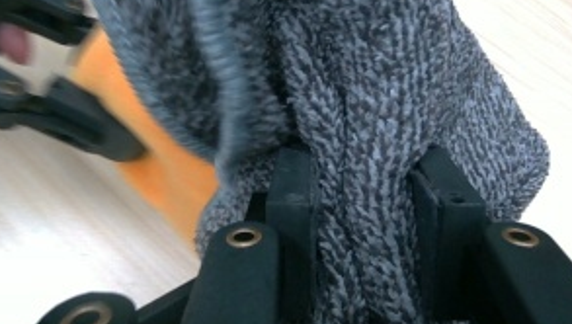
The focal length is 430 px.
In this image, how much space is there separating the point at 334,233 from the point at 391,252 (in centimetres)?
1.1

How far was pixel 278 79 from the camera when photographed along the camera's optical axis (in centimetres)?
8.6

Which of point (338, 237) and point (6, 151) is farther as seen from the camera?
point (6, 151)

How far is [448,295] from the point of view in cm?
7.5

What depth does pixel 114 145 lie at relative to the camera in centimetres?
17.3

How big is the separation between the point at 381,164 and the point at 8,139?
0.218 m

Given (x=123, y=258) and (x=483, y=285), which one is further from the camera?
(x=123, y=258)

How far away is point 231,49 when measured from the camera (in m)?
0.080

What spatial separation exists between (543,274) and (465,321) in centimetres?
2.5

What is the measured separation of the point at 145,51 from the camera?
0.282 ft

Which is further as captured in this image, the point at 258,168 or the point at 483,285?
the point at 258,168

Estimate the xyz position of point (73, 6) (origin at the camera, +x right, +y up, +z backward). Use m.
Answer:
(-0.082, 0.060, -0.168)

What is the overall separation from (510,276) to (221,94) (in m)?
0.062

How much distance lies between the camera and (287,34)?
0.273 ft

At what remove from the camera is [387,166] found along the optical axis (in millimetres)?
82

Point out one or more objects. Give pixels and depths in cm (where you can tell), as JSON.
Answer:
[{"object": "grey hat", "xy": [336, 84], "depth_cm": 8.5}, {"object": "orange toy", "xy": [163, 164]}]

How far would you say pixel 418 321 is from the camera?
7.8cm

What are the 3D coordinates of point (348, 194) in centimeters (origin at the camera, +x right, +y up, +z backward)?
(1.2, -0.6, -8.2)
